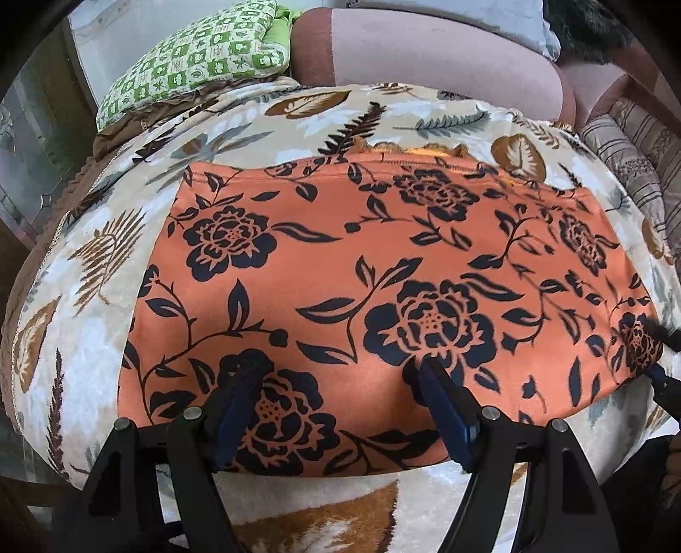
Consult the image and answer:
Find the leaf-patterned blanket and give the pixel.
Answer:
(85, 298)

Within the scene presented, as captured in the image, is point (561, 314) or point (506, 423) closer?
point (506, 423)

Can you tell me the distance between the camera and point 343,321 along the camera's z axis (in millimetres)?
146

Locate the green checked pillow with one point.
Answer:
(196, 59)

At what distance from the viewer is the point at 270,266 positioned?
0.548 ft

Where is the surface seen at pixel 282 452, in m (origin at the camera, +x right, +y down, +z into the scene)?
(-0.029, 0.083, 0.114)

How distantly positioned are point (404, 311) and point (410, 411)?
2.22 inches

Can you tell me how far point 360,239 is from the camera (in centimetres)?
17.8

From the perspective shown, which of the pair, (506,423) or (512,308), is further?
(512,308)

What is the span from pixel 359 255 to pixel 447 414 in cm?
11.6

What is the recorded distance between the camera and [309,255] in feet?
0.563

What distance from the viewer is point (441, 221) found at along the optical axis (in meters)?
0.188

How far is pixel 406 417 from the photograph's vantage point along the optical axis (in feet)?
0.402

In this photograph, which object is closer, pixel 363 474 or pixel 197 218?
pixel 363 474

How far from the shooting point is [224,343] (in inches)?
5.58

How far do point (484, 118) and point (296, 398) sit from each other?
0.536 m

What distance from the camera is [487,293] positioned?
0.151 meters

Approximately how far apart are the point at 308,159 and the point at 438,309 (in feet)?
0.660

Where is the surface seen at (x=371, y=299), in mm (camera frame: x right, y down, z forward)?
(19, 4, 153)
